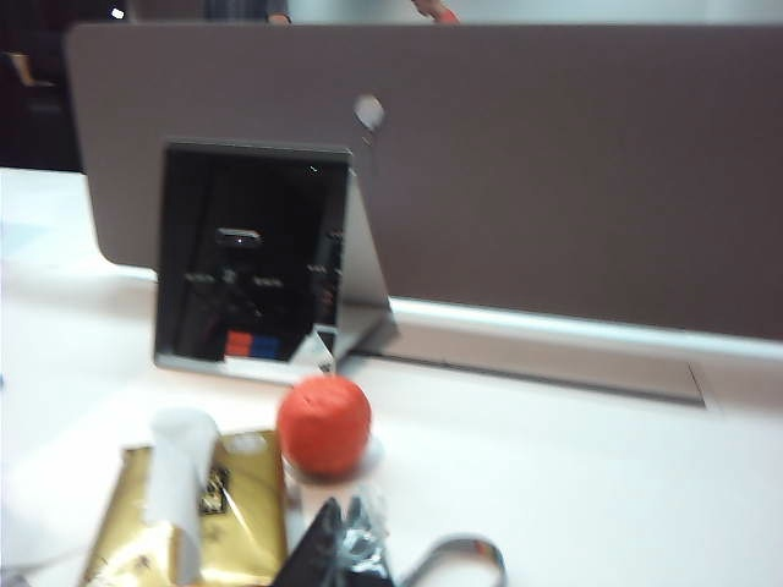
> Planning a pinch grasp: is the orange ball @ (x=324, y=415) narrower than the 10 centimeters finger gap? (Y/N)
Y
